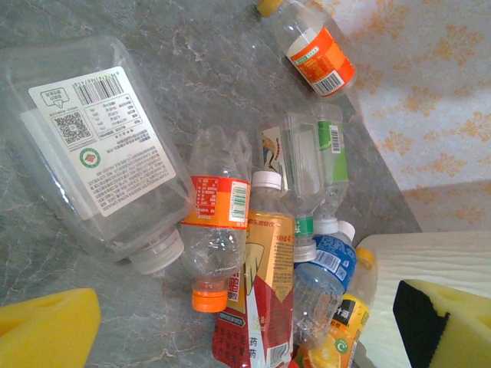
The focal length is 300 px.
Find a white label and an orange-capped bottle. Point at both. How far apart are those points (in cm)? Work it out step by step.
White label: at (100, 153), depth ≈ 19.1 cm
Orange-capped bottle: at (219, 231), depth ≈ 24.4 cm
Difference across the image ≈ 9.1 cm
Depth difference = 24.4 - 19.1 = 5.3 cm
Total distance = √(difference across the image² + depth difference²) = √(9.1² + 5.3²) = 10.5 cm
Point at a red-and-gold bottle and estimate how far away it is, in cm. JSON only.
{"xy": [265, 307], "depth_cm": 25.7}
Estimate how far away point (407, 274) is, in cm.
40.2
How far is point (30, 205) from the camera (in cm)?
20.6
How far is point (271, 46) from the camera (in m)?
0.391
